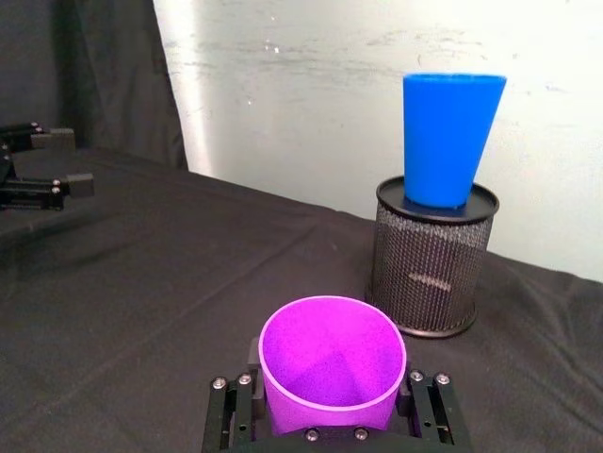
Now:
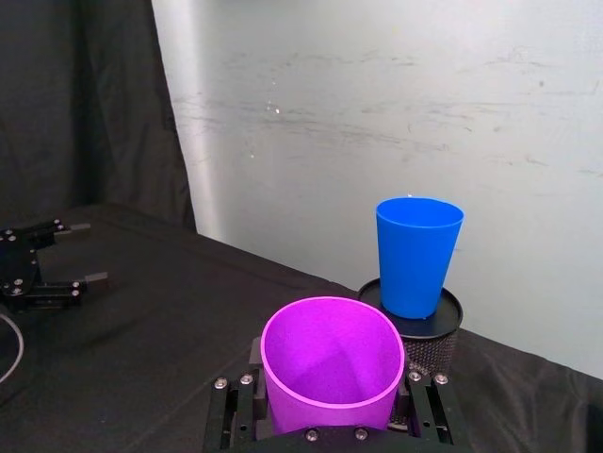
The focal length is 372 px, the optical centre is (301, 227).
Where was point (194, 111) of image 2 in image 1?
[187, 56]
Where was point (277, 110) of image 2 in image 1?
[276, 50]
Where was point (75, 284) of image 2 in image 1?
[56, 182]
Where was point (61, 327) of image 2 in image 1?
[44, 249]
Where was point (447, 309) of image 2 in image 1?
[478, 201]
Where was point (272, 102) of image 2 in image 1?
[271, 40]
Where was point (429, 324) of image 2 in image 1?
[459, 212]
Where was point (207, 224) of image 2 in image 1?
hidden
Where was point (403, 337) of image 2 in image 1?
[435, 220]
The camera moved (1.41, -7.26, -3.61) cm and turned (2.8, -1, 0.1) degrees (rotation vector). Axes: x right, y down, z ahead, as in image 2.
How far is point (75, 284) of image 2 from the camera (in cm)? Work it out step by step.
Same point in image 1: (56, 182)
Lens distortion: small
Corrected for the turn = (56, 182) rotated by (-2.8, 1, -0.1) degrees = (66, 201)
Disparity in y = 201 - 284 = -83 px
Pixels from centre = 201 - 227 = -26 px
Depth = (focal length * move down - pixels from centre * move ahead) / disparity = (372 * (-7.26) - (-26) * (-3.61)) / (-83) = (-2700.72 - 93.86) / (-83) = -2794.58 / (-83) = 33.7 cm
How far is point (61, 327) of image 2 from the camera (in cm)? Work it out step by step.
Same point in image 1: (44, 249)
Lens distortion: small
Corrected for the turn = (44, 249) rotated by (-2.8, 1, -0.1) degrees = (53, 267)
Disparity in y = 267 - 327 = -60 px
Pixels from centre = 267 - 227 = 40 px
Depth = (focal length * move down - pixels from centre * move ahead) / disparity = (372 * (-7.26) - 40 * (-3.61)) / (-60) = (-2700.72 - (-144.4)) / (-60) = -2556.32 / (-60) = 42.6 cm
